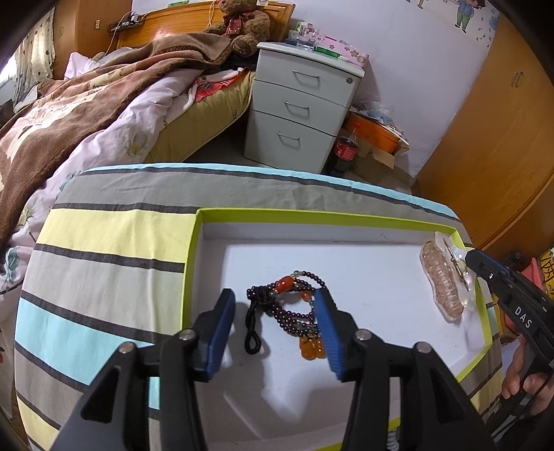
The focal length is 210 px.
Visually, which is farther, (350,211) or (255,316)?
(350,211)

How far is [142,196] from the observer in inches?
6.55

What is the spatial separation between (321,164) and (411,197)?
0.717 meters

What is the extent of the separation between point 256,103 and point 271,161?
0.295 meters

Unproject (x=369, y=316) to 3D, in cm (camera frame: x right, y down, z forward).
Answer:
(7.4, 6.0, 14.5)

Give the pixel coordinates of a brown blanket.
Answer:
(87,97)

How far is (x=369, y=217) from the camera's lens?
160mm

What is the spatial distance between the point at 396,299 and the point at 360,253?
0.174ft

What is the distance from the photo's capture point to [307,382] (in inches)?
4.41

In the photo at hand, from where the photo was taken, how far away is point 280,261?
157 millimetres

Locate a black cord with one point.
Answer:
(250, 321)

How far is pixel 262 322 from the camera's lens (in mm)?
129

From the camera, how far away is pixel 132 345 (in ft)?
0.213

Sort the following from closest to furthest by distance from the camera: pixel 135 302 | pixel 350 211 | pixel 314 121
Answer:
pixel 135 302, pixel 350 211, pixel 314 121

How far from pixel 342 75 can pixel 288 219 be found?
73.8 cm

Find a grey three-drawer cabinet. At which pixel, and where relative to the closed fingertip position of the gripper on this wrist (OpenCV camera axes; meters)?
(301,111), offset (0.110, -0.539, 0.604)

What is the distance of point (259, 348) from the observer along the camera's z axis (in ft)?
0.381

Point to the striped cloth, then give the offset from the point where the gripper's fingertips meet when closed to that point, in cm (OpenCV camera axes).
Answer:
(114,243), offset (-12.9, -3.1, 0.7)

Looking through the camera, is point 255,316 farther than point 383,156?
No

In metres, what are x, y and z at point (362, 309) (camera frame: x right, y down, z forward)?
(0.068, 0.054, 0.148)

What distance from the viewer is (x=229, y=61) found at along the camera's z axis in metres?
0.661
